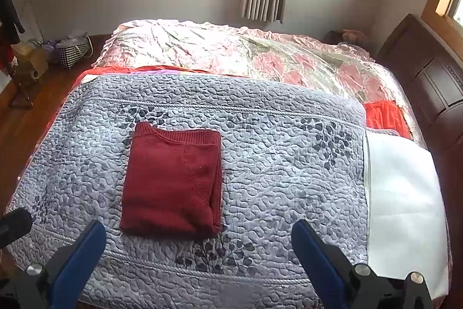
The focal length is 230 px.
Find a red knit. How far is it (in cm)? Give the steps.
Location: (174, 173)
Opposite edges: (125, 177), (221, 185)
Apparent span = √((221 - 125)² + (185 - 177)²) = 96 px
Physical span ≈ 23.7 cm
Depth = focal length × physical span / apparent span = 230 × 23.7 / 96 = 56.8 cm
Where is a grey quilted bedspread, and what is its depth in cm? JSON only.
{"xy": [293, 160], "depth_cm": 59.0}
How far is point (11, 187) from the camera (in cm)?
126.7
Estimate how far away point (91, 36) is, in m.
2.03
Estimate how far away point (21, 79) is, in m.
1.74
